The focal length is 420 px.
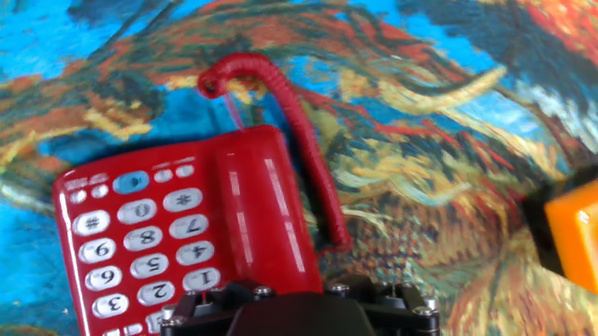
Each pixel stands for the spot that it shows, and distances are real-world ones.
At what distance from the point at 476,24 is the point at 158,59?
25.1cm

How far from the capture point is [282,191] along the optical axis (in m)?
0.30

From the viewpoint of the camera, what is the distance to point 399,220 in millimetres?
353

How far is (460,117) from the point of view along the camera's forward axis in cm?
34.9

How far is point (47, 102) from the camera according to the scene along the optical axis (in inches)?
11.77

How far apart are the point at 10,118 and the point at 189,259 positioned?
0.16 meters

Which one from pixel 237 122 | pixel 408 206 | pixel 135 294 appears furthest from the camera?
pixel 408 206

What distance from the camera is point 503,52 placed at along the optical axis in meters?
0.35

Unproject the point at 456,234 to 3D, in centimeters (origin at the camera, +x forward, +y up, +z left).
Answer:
(36.2, -5.2, -13.1)

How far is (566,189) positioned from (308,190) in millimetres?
230

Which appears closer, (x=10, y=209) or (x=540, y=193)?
(x=10, y=209)

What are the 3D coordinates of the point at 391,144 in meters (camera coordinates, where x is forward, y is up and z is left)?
(0.344, 0.024, -0.072)

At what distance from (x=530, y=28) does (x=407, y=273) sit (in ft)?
0.75

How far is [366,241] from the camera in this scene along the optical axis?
1.149ft

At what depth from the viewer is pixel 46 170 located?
0.995ft

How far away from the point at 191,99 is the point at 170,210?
0.08m

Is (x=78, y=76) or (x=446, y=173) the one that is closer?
(x=78, y=76)

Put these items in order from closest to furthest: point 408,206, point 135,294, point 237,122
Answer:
1. point 135,294
2. point 237,122
3. point 408,206

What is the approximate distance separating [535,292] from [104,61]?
0.41m

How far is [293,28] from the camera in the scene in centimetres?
32.0

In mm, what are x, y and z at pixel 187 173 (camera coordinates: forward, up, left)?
(293, 1, 80)

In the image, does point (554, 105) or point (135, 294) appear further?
point (554, 105)

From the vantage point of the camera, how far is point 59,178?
0.946ft
